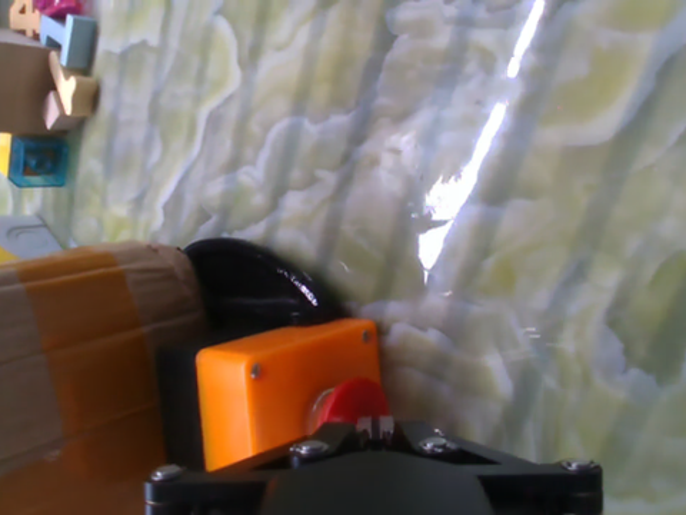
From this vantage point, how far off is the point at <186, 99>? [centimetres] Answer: 38.0 centimetres
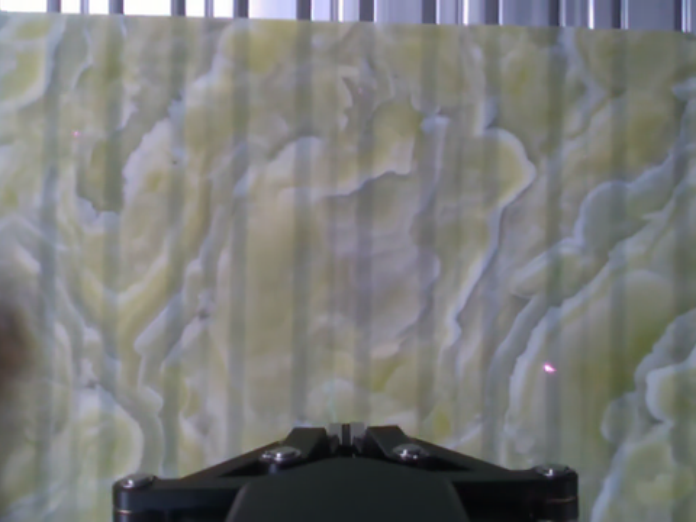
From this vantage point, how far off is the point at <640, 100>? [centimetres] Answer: 39.7 centimetres
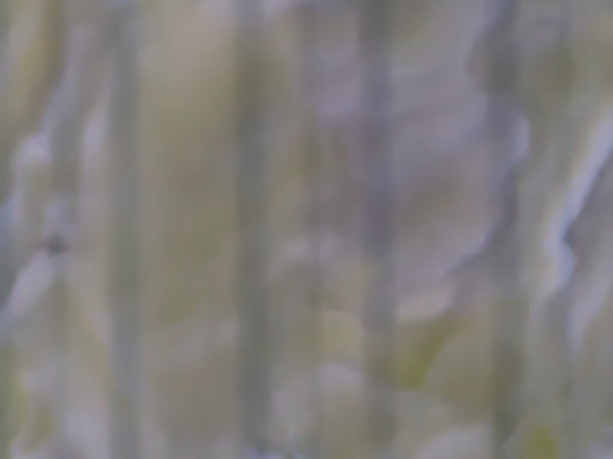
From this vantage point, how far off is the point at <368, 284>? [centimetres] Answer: 36.9 centimetres
